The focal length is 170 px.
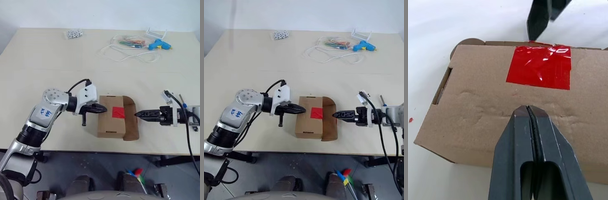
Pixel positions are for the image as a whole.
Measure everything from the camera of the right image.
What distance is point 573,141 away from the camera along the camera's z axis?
0.091 meters

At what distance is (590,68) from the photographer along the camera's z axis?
4.54 inches

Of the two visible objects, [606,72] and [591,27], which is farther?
[591,27]

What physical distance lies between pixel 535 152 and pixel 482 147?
0.138ft

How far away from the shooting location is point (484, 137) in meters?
0.097

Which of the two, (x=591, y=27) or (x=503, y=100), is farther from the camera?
(x=591, y=27)

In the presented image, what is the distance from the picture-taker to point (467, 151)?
9.9 centimetres

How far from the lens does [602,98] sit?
0.335 ft

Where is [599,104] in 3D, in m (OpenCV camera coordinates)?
(0.057, 0.003, 0.100)

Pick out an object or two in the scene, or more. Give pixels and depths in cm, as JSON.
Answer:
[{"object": "tape", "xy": [542, 66], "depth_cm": 11.9}]

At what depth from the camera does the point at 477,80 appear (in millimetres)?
119

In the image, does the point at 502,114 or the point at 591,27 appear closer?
the point at 502,114

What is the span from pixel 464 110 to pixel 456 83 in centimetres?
2.4

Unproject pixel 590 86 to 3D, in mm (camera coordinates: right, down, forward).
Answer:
(55, -9, 108)

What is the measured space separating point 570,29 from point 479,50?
7.14 inches

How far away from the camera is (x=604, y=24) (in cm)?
25.2

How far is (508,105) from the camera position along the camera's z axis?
0.106 meters
